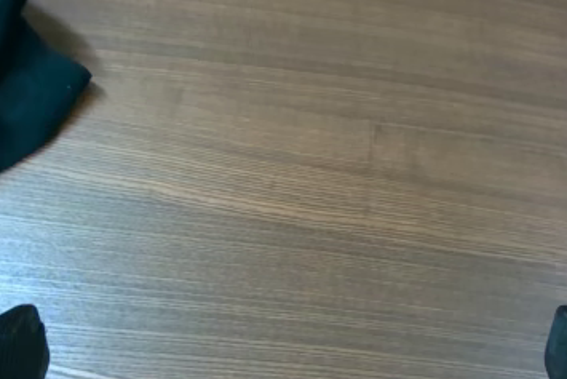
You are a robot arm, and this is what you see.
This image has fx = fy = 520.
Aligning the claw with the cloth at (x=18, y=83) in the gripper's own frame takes 21.0 centimeters to the left and 5.3 centimeters down.
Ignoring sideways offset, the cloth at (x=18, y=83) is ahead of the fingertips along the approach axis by 29.2 centimeters.
